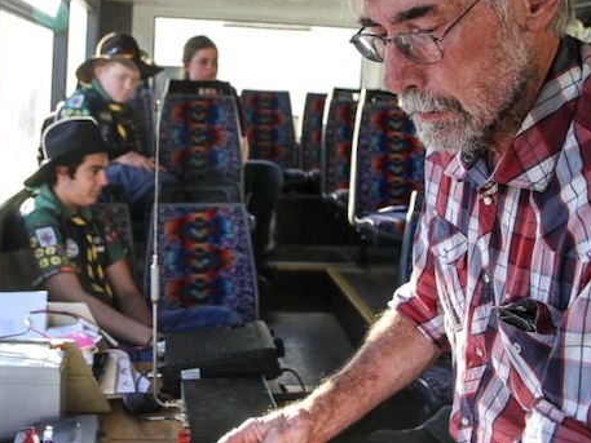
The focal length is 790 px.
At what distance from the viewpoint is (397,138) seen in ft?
17.5

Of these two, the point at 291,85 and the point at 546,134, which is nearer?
the point at 546,134

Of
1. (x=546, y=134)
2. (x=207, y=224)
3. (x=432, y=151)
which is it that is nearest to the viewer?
(x=546, y=134)

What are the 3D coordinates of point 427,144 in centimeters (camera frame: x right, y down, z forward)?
(20, -12, 118)

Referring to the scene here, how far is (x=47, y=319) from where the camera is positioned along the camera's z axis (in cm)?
206

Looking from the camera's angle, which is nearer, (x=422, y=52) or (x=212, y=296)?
(x=422, y=52)

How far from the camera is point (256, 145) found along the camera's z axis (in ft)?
24.0

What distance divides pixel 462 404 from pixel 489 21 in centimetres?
56

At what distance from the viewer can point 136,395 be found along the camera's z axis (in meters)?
1.81

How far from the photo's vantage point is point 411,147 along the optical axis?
5.36 meters

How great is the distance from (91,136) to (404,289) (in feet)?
6.08

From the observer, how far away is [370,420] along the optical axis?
3.39m

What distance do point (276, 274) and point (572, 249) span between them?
15.0 ft

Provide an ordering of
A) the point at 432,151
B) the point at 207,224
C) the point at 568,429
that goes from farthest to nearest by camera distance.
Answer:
the point at 207,224
the point at 432,151
the point at 568,429

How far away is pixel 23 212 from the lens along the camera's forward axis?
286cm

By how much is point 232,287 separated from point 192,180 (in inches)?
47.1

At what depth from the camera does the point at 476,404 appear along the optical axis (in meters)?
1.16

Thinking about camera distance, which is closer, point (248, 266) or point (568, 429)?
point (568, 429)

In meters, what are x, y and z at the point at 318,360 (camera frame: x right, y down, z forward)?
(0.12, 0.75, 4.30)

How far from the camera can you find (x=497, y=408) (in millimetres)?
1104

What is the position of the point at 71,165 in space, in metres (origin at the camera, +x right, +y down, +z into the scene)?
(-0.82, -0.20, 2.84)

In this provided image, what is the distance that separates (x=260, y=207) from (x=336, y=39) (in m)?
3.05

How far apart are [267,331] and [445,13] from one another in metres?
1.26
